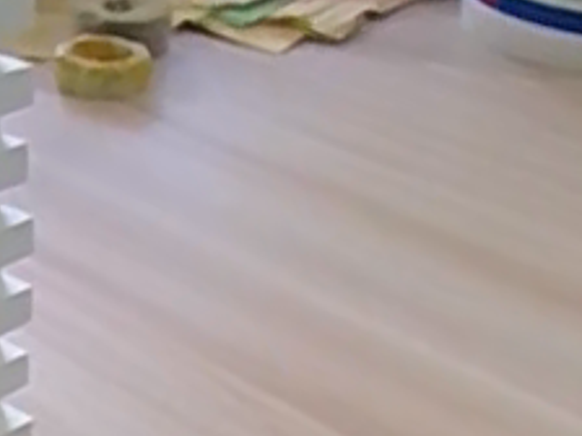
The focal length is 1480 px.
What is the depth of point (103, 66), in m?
1.025
